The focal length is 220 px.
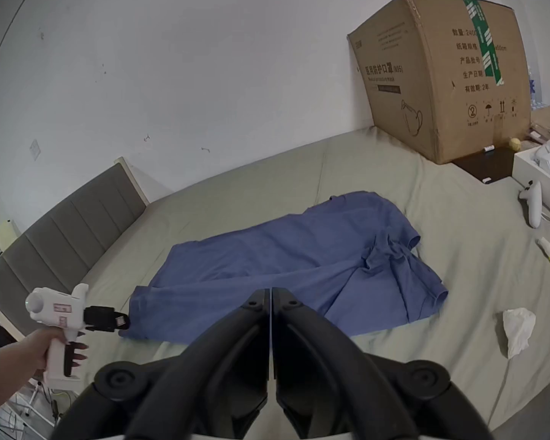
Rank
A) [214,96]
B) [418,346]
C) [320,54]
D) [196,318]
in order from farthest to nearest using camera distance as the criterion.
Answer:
1. [214,96]
2. [320,54]
3. [196,318]
4. [418,346]

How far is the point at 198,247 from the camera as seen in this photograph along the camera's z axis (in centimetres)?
59.2

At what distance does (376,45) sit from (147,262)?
3.680ft

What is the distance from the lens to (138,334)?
1.210 feet

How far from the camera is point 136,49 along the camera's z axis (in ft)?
2.543

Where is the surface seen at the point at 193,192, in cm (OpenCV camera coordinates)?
(-43.5, -14.0, 108.5)

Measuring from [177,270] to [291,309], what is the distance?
53.3 cm

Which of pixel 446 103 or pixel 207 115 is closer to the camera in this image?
pixel 446 103

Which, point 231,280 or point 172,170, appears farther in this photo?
point 172,170

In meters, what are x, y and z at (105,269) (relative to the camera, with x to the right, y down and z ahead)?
(-0.710, 0.227, 0.710)

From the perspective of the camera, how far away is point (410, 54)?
40.3 cm

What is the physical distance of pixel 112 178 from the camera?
3.436 feet

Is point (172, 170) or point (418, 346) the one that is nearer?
point (418, 346)

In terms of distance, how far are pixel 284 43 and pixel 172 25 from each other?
61.2 cm

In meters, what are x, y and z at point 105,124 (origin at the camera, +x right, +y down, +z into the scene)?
(-1.113, -0.602, 1.029)

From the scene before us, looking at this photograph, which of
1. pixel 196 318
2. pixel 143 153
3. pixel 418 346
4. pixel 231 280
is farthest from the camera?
pixel 143 153

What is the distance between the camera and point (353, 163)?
0.690m

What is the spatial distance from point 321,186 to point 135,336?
63.6 centimetres

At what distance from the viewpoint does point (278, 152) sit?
3.681 feet

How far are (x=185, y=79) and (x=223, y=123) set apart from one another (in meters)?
0.322

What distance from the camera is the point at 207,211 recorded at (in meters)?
0.798

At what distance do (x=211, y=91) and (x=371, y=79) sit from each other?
30.99 inches

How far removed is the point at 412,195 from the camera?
1.461 feet
